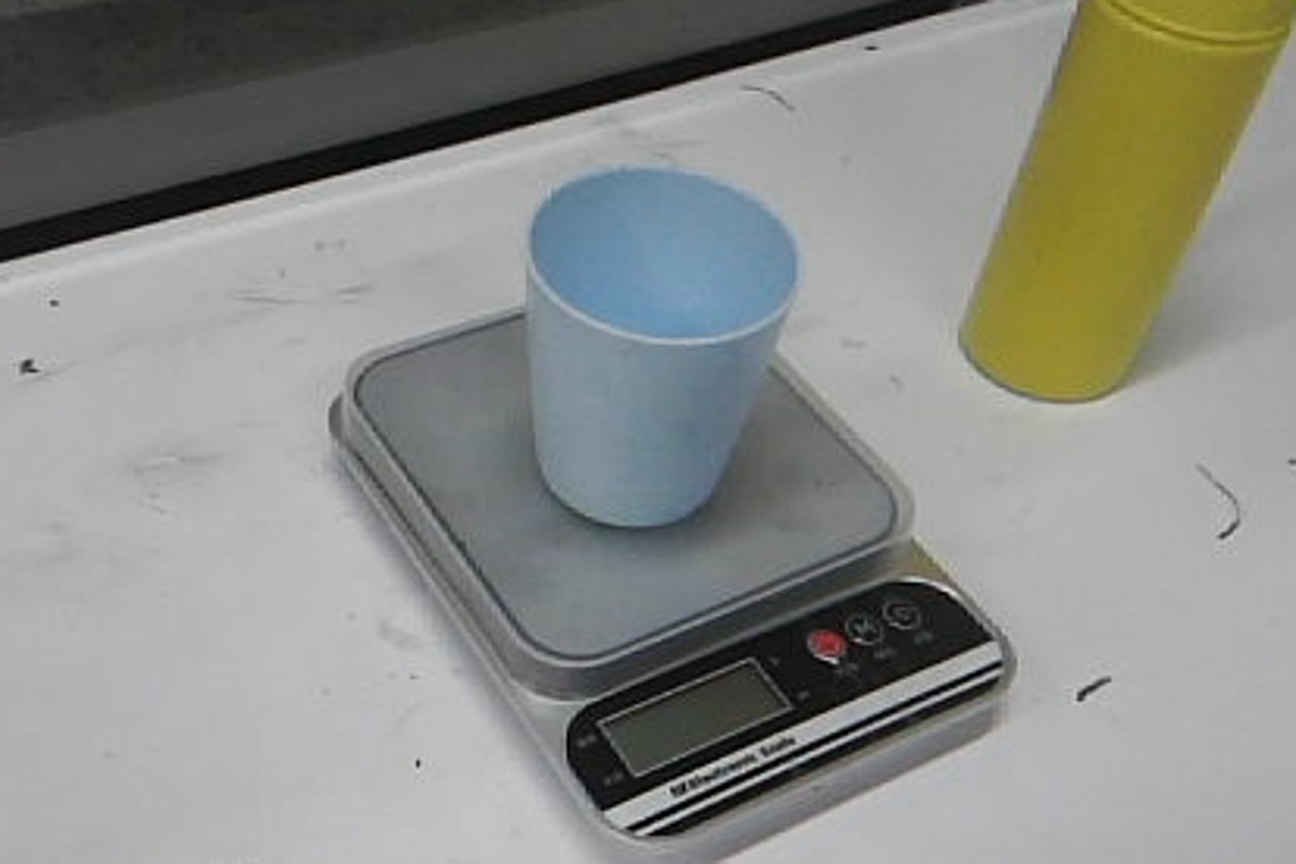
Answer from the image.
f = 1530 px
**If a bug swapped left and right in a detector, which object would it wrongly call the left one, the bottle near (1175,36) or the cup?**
the bottle

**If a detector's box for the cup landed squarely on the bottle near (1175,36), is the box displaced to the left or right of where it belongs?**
right

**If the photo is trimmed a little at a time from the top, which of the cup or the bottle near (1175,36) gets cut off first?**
the bottle

